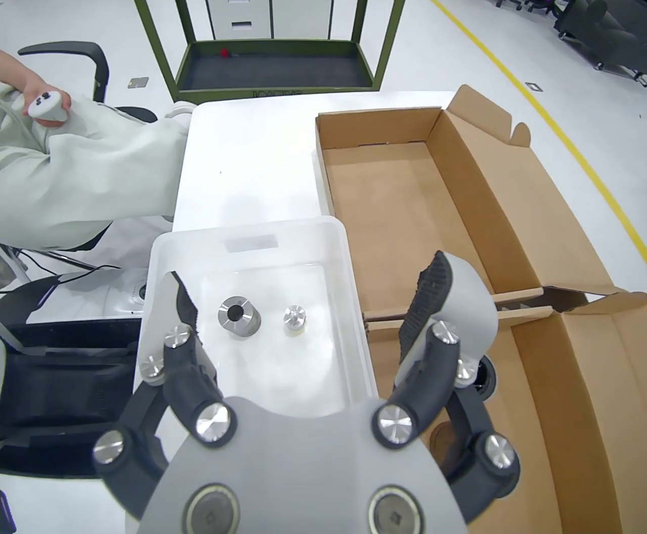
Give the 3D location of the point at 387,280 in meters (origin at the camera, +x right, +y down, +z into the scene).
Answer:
(0.092, 0.030, 0.329)

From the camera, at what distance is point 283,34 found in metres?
1.390

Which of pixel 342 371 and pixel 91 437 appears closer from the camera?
pixel 342 371

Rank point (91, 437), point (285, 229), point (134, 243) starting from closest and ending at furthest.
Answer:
point (285, 229) → point (91, 437) → point (134, 243)

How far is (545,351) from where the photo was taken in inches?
10.24

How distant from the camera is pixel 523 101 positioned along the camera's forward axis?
154.4 centimetres

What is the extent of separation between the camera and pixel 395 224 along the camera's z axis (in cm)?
36.6

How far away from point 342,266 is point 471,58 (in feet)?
8.129

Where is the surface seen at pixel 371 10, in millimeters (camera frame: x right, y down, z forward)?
(479, -2258, 2048)

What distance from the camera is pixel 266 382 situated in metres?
0.277

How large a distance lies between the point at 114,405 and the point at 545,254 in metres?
0.872

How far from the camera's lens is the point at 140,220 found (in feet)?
3.421

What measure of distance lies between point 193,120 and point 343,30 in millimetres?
2065

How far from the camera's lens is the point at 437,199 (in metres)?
0.387

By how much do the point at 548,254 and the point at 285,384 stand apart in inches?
14.49

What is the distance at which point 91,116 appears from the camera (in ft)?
1.562

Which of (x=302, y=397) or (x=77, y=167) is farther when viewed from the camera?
(x=77, y=167)
